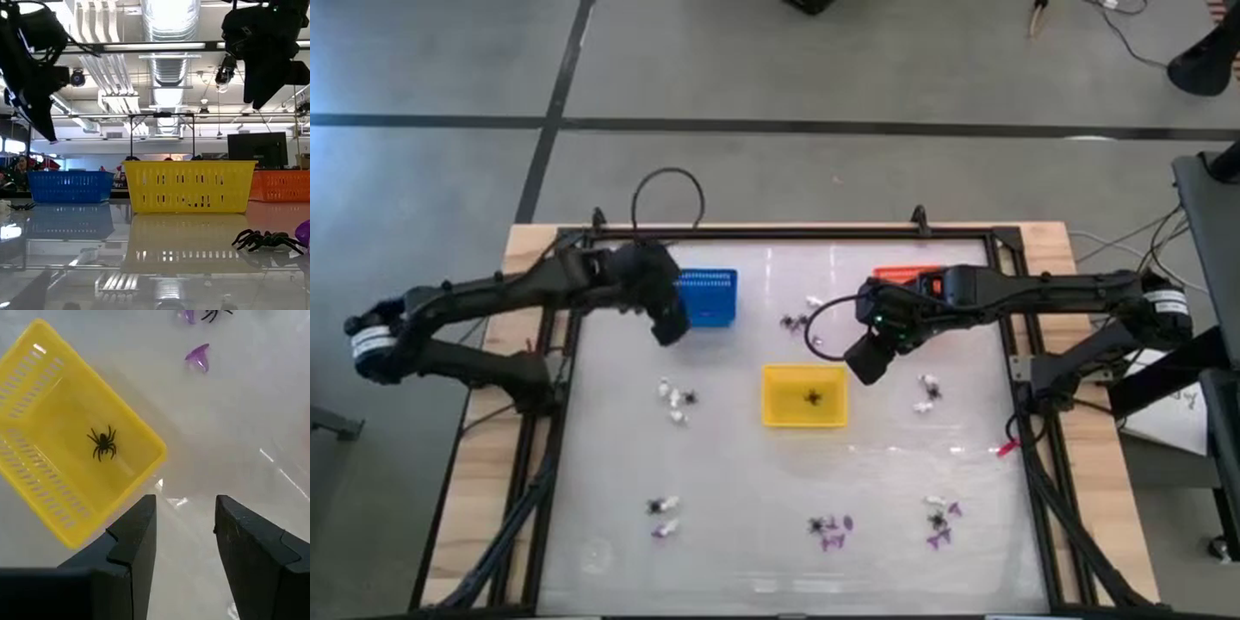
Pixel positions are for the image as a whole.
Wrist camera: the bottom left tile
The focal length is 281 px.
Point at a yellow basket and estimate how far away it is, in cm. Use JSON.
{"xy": [4, 439], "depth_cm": 25.5}
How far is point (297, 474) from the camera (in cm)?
24.3
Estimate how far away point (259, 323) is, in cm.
24.5
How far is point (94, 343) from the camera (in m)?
0.272
